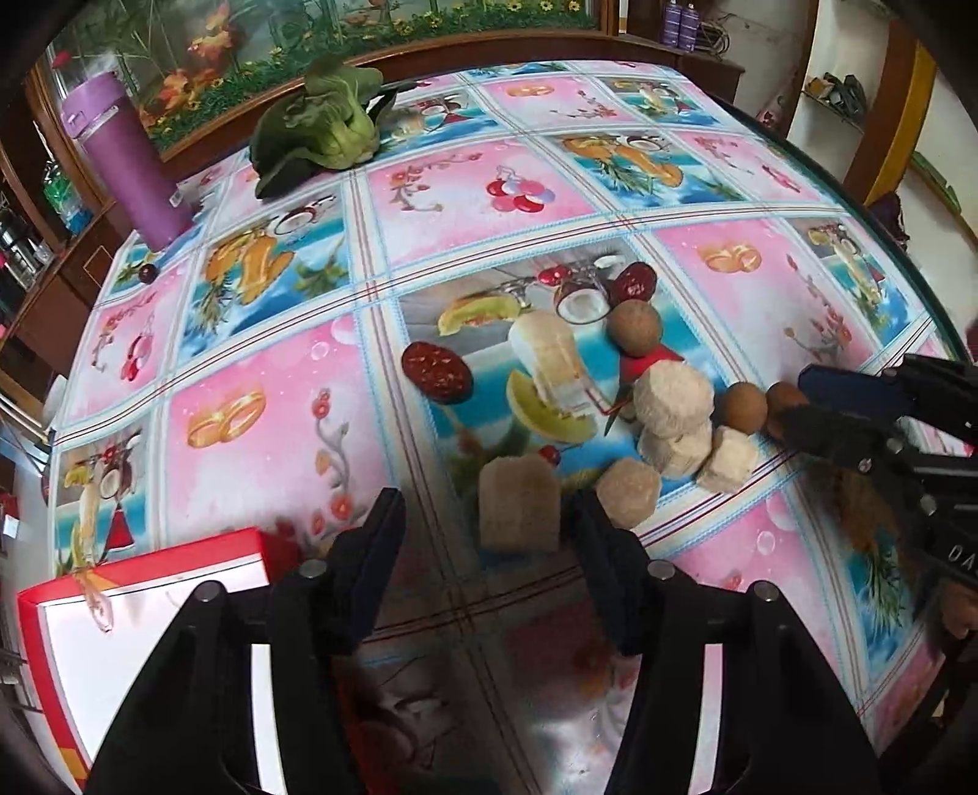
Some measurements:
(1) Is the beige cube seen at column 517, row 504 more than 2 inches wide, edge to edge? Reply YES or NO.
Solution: NO.
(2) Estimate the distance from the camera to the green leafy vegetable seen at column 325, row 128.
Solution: 8.0 inches.
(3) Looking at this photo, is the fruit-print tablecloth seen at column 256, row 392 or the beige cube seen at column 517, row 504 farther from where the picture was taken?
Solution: The fruit-print tablecloth.
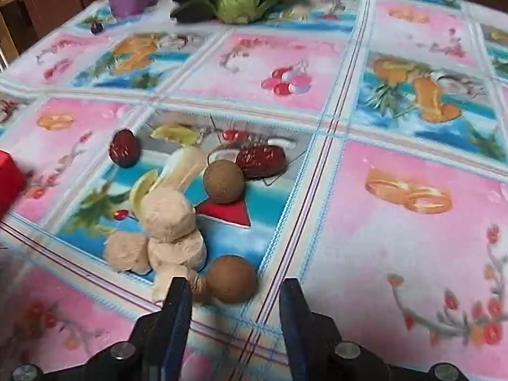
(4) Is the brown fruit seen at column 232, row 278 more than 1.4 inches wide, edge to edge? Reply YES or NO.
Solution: NO.
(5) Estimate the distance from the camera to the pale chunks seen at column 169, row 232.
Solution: 5.7 inches.
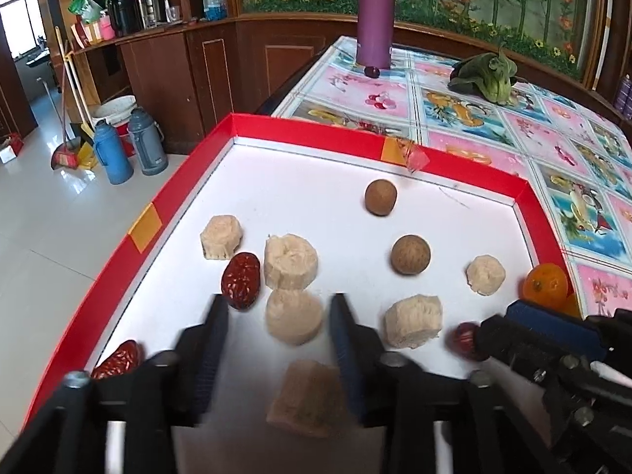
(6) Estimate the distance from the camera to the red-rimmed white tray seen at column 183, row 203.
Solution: 7.4 inches.
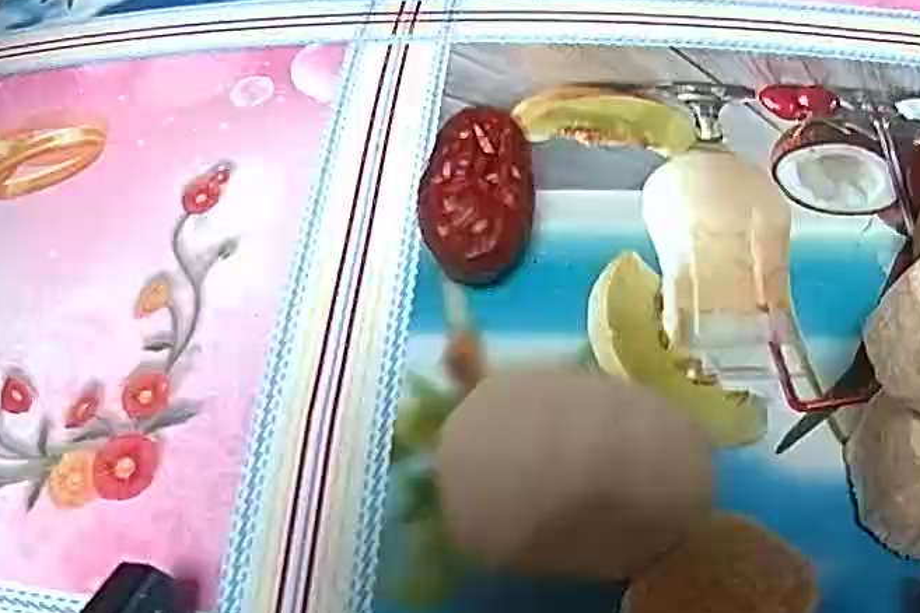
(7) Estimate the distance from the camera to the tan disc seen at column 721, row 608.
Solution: 3.9 inches.
